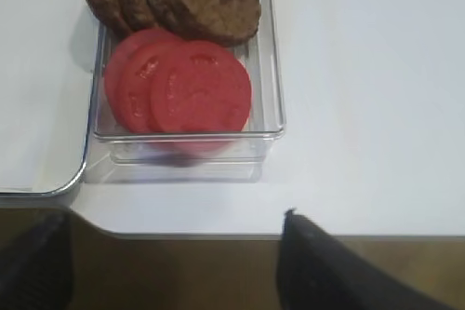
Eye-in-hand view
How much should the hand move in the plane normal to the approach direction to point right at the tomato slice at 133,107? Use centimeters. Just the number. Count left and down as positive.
(2.9, 2.1)
